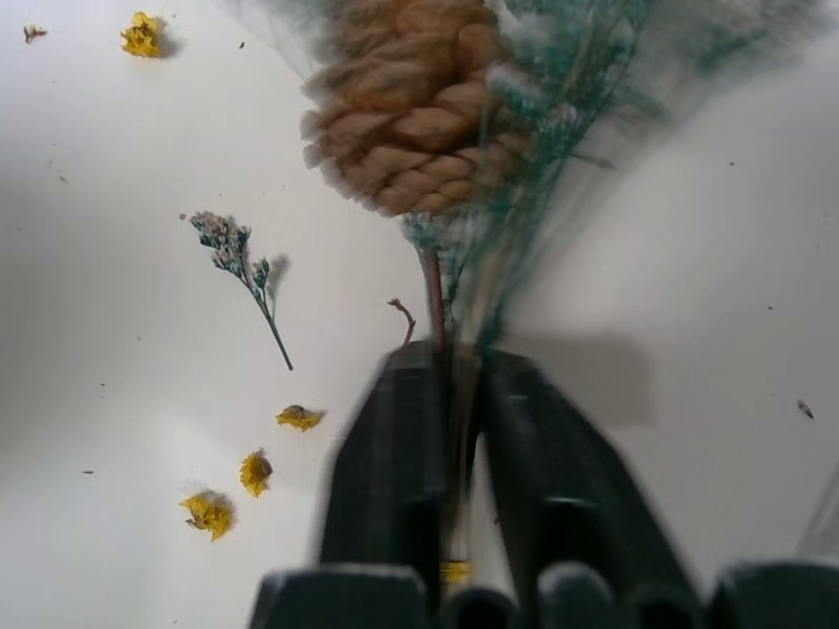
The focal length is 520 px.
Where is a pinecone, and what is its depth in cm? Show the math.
Pixel: (403, 97)
Edge pixels: (319, 107), (498, 107)
Size in pixels = 498 - 319 = 179 px
True size ~ 3.1 cm
Depth = focal length * true size / size in pixels = 520 * 3.1 / 179 = 9.0 cm
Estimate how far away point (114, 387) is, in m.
0.119
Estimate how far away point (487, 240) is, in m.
0.095
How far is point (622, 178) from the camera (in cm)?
11.1
